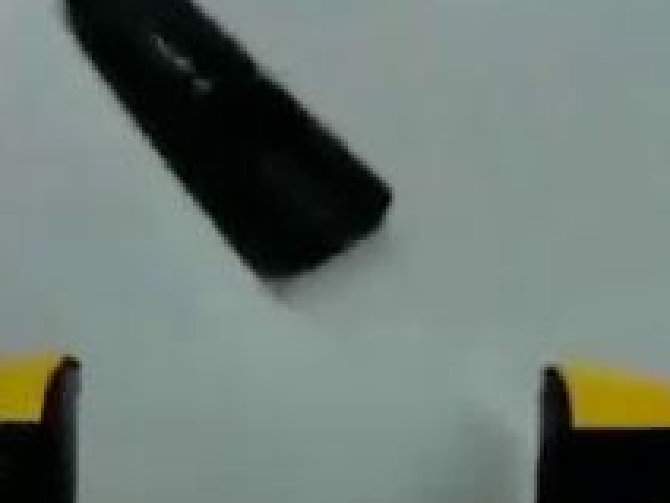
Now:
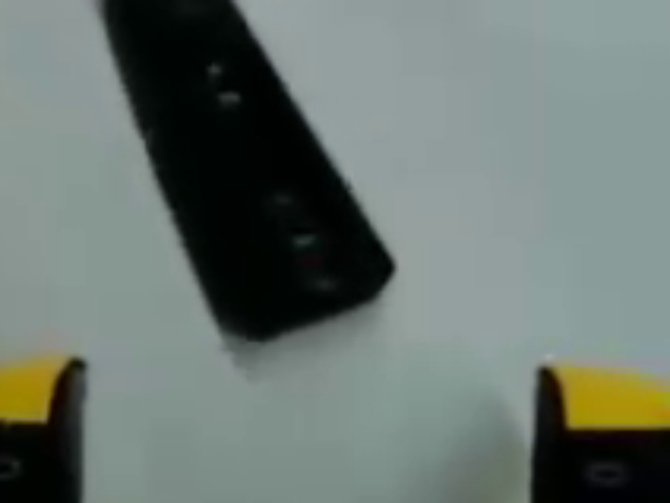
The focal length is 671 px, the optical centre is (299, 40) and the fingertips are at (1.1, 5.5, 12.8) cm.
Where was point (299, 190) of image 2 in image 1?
[288, 150]
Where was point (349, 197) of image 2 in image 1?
[336, 145]
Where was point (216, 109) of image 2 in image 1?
[192, 94]
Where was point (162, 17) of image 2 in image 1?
[130, 26]
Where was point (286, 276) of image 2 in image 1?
[294, 218]
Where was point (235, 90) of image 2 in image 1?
[206, 77]
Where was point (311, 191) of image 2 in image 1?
[299, 149]
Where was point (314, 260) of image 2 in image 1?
[314, 202]
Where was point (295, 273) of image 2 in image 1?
[299, 217]
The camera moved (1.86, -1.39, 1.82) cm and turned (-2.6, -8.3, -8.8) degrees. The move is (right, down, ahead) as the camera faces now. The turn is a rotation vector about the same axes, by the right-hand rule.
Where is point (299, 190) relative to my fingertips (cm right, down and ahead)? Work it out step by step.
In image 1: (288, 150)
Lens distortion: small
Without the rotation = (288, 150) rotated by (2.6, 8.3, 8.8) degrees = (371, 124)
Shift in x = 371 − 299 = 72 px
Pixels from centre = 371 − 299 = 72 px
Depth = (focal length × move right − pixels from centre × move ahead) ÷ shift = (671 × 1.86 − 72 × 1.82) ÷ 72 = (1248.06 − 131.04) ÷ 72 = 1117.02 ÷ 72 = 15.5 cm
Right of the camera = (x − centre x) × depth ÷ focal length = (299 − 299) × 15.5 ÷ 671 = 0.0 cm
Down from the camera = (y − centre y) × depth ÷ focal length = (190 − 40) × 15.5 ÷ 671 = 3.5 cm
Offset = (right, down, depth) − fingertips = (0.0, 3.5, 15.5) − (1.1, 5.5, 12.8) = (-1.1, -2.0, 2.7) cm
If I closed now, would that point be between the fingertips? no
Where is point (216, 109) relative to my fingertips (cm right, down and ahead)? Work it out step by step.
In image 1: (192, 94)
Lens distortion: small
Without the rotation = (192, 94) rotated by (2.6, 8.3, 8.8) degrees = (285, 54)
Shift in x = 285 − 216 = 69 px
Pixels from centre = 285 − 299 = -14 px
Depth = (focal length × move right − pixels from centre × move ahead) ÷ shift = (671 × 1.86 − (-14) × 1.82) ÷ 69 = (1248.06 − (-25.48)) ÷ 69 = 1273.54 ÷ 69 = 18.5 cm
Right of the camera = (x − centre x) × depth ÷ focal length = (216 − 299) × 18.5 ÷ 671 = -2.3 cm
Down from the camera = (y − centre y) × depth ÷ focal length = (109 − 40) × 18.5 ÷ 671 = 1.9 cm
Offset = (right, down, depth) − fingertips = (-2.3, 1.9, 18.5) − (1.1, 5.5, 12.8) = (-3.4, -3.6, 5.7) cm
If I closed now, would that point be between the fingertips? no
